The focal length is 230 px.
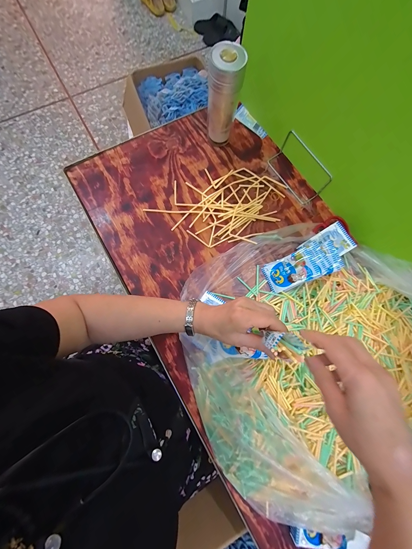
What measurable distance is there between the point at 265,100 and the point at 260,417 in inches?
28.63

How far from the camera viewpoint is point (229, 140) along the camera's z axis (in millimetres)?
584

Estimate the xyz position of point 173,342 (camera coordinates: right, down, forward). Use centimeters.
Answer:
(-6.8, 14.5, 48.7)

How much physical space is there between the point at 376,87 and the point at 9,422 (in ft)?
2.701

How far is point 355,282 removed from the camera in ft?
1.657

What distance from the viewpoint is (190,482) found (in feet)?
1.486

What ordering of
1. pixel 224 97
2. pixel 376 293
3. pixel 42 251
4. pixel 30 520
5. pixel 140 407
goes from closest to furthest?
pixel 30 520 < pixel 140 407 < pixel 224 97 < pixel 376 293 < pixel 42 251

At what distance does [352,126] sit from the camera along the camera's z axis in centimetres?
58.3

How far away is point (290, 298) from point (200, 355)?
0.230 meters

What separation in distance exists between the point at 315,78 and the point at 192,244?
0.484 meters

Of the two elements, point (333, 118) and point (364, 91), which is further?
point (333, 118)

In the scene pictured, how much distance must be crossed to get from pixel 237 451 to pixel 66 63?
192.5 centimetres

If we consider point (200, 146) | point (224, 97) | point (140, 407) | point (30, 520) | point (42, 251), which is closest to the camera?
point (30, 520)

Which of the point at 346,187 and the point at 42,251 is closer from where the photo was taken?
the point at 346,187

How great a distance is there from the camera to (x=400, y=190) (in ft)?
1.926

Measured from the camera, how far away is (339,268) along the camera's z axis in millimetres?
483

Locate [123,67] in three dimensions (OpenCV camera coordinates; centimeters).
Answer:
(-45.9, -114.6, 128.5)

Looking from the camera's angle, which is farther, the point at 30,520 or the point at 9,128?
the point at 9,128

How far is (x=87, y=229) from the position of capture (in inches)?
45.84

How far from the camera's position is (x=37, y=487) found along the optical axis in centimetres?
16.3

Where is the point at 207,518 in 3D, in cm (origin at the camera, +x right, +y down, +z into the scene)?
(0.4, 54.3, 50.7)

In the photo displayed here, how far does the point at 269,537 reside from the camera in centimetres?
42.3

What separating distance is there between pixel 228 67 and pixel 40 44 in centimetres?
156.0
